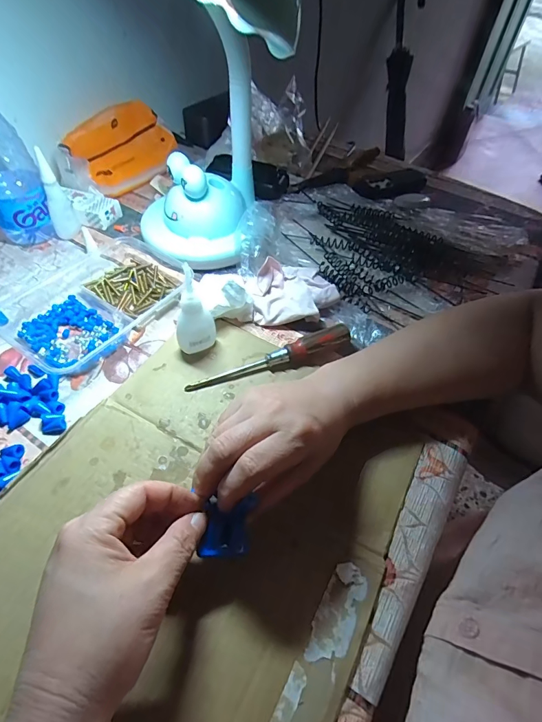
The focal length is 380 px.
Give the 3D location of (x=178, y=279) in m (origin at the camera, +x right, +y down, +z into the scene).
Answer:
(-0.104, -0.092, 0.433)

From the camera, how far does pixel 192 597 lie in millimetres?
237

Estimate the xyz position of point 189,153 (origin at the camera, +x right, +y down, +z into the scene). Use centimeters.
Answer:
(-13.6, -34.5, 64.0)

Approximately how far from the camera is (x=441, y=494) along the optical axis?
29.4 centimetres

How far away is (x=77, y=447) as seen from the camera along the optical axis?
0.295 meters

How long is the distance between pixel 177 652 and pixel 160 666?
0.011m

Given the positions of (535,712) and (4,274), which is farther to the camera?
(4,274)

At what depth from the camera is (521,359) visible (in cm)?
30.0

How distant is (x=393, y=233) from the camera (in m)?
0.497

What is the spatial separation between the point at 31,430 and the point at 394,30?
4.940 feet

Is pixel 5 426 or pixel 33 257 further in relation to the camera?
pixel 33 257

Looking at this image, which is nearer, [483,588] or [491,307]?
[483,588]

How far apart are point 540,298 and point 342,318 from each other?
0.168m

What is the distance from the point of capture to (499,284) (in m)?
0.443

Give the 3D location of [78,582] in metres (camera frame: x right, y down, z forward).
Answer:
(-0.087, 0.100, 0.174)

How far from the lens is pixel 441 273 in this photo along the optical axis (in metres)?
0.455

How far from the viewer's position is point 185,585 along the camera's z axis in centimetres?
24.0

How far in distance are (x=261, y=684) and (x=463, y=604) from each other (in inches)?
5.05

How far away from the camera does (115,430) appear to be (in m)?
0.308

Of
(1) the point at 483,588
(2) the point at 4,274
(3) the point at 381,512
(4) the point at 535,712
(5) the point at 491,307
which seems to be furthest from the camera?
(2) the point at 4,274

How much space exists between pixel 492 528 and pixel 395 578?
0.073 meters

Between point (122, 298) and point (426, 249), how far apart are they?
367 mm

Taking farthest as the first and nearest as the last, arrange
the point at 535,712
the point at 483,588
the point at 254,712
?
1. the point at 483,588
2. the point at 254,712
3. the point at 535,712
